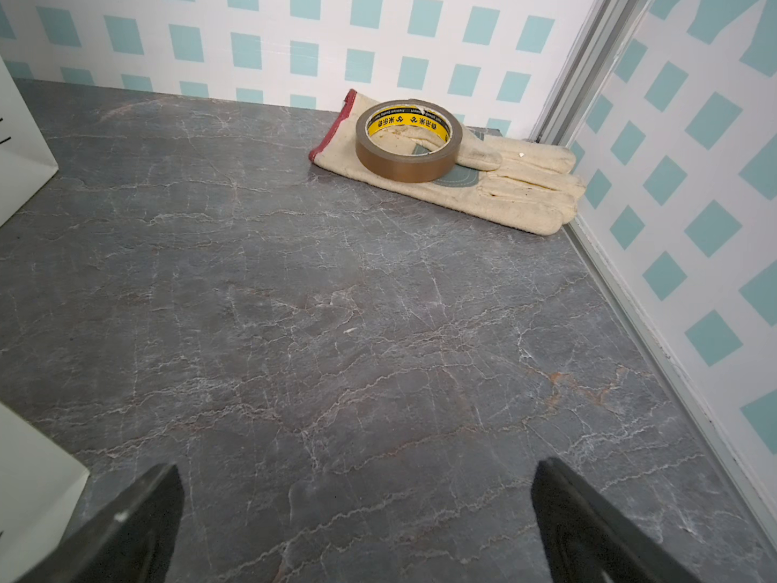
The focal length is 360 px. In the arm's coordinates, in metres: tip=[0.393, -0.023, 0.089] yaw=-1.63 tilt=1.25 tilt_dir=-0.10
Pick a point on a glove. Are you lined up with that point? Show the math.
Glove: pixel (527, 186)
Where the gripper would land if lowered vertically: (333, 558)
Gap right in the image ≈ 0.169 m
Gap up in the image ≈ 0.274 m
Image right, in the arm's axes = (cos(yaw), sin(yaw)) = (cos(-1.63), sin(-1.63)) = (-0.059, -0.998)
Image up, in the arm's axes = (-sin(yaw), cos(yaw)) = (0.998, -0.059)
Move = gap right * image right + gap up * image up = 0.169 * (-0.059, -0.998) + 0.274 * (0.998, -0.059) = (0.263, -0.185) m
Target = tip + move = (0.393, -0.023) + (0.263, -0.185) = (0.656, -0.208) m
Distance to move = sqrt(0.263^2 + (-0.185)^2) = 0.322 m
Lined up (within 0.02 m)? 0.322 >= 0.02, so no
